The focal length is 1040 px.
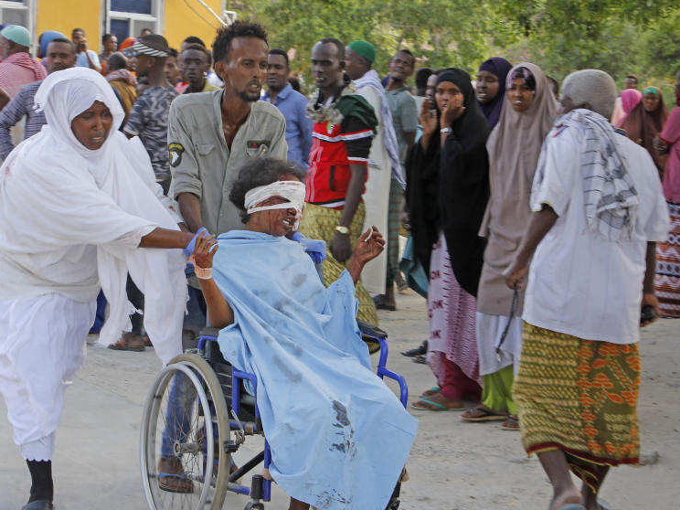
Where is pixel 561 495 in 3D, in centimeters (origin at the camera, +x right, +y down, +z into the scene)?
(91, 99, 432)

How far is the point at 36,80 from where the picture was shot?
369 inches

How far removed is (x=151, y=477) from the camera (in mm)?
4454

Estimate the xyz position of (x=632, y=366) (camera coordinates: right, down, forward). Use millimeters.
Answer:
(1292, 490, 4651)

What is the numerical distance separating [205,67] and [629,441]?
4577 mm

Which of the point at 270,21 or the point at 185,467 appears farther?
the point at 270,21

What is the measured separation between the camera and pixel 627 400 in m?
4.60

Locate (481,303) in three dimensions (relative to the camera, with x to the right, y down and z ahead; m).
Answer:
(0.84, 0.29, 6.23)

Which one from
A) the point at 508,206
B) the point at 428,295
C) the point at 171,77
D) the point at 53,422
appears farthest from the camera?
the point at 171,77

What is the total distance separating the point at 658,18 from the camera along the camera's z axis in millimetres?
9088

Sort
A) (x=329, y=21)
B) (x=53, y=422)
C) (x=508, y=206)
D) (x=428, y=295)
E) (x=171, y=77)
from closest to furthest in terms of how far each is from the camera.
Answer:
(x=53, y=422)
(x=508, y=206)
(x=428, y=295)
(x=171, y=77)
(x=329, y=21)

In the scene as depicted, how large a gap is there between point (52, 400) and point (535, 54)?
18.6 metres

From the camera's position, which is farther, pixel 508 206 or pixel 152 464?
pixel 508 206

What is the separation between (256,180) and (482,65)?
2766mm

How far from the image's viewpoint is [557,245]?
182 inches

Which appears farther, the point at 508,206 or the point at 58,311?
the point at 508,206

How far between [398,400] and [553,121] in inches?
97.2

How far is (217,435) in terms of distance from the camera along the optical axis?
3.98 m

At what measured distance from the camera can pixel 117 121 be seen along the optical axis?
14.7 ft

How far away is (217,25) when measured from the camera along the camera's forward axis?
66.4 ft

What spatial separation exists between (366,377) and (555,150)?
1.44 meters

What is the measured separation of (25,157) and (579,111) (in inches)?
96.4

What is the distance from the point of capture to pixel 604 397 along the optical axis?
180 inches
